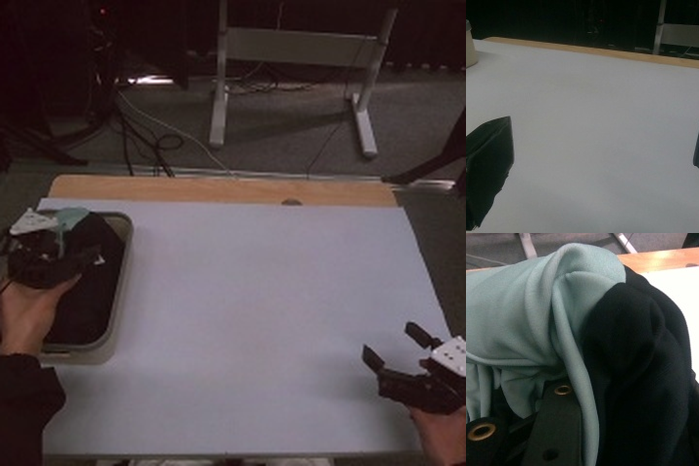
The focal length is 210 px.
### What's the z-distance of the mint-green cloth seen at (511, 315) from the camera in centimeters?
Around 8.0 centimetres.

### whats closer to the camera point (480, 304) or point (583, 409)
Point (583, 409).

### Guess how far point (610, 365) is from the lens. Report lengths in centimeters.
Around 7.0 centimetres.

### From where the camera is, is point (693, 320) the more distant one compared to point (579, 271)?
Yes.

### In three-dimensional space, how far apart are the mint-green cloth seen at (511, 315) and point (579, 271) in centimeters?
Around 3.0 centimetres.

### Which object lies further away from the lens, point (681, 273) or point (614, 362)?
Point (681, 273).

